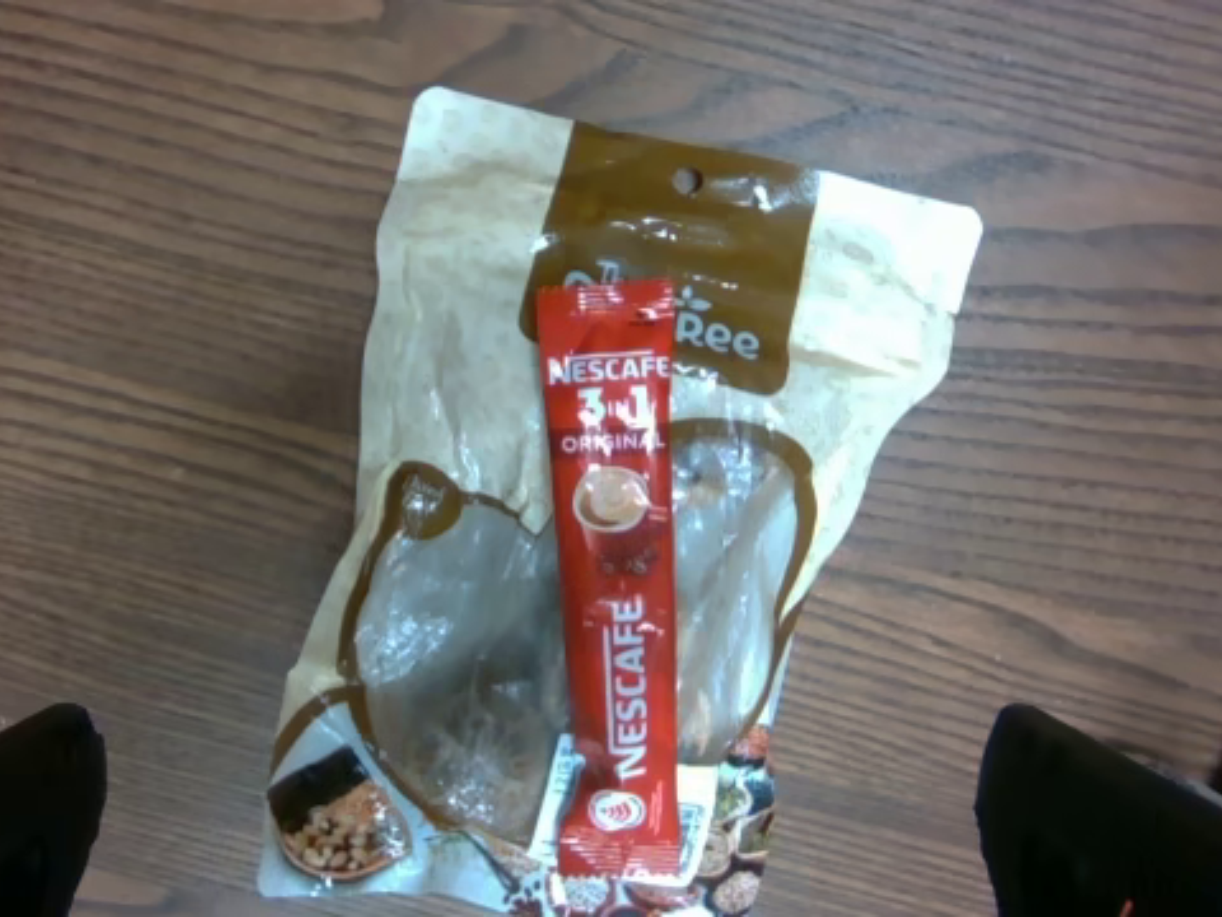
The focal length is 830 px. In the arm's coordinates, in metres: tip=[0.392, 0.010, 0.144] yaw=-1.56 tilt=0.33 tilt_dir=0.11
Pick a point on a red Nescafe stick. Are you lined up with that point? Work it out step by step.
Red Nescafe stick: pixel (617, 612)
Going straight down, the gripper lands at: (540, 529)
Gap right in the picture ≈ 0.020 m
Gap up in the picture ≈ -0.018 m
Picture right, in the arm's axes = (cos(yaw), sin(yaw)) = (cos(-1.56), sin(-1.56)) = (0.011, -1.000)
Picture up, in the arm's axes = (-sin(yaw), cos(yaw)) = (1.000, 0.011)
Move = gap right · picture right + gap up · picture up = 0.020 · (0.011, -1.000) + (-0.018) · (1.000, 0.011) = (-0.018, -0.020) m
Target = tip + move = (0.392, 0.010) + (-0.018, -0.020) = (0.374, -0.010) m
Length of the move = √((-0.018)² + (-0.020)²) = 0.027 m
Lined up (within 0.02 m)? 0.027 ≥ 0.02, so no
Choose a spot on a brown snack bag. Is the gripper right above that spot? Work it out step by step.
Brown snack bag: pixel (449, 510)
Going straight down, the gripper lands at: (540, 529)
Gap right in the picture ≈ -0.025 m
Gap up in the picture ≈ 0.003 m
Picture right, in the arm's axes = (cos(yaw), sin(yaw)) = (cos(-1.56), sin(-1.56)) = (0.011, -1.000)
Picture up, in the arm's axes = (-sin(yaw), cos(yaw)) = (1.000, 0.011)
Move = gap right · picture right + gap up · picture up = -0.025 · (0.011, -1.000) + 0.003 · (1.000, 0.011) = (0.003, 0.025) m
Target = tip + move = (0.392, 0.010) + (0.003, 0.025) = (0.395, 0.035) m
Length of the move = √(0.003² + 0.025²) = 0.025 m
Lined up (within 0.02 m)? 0.025 ≥ 0.02, so no
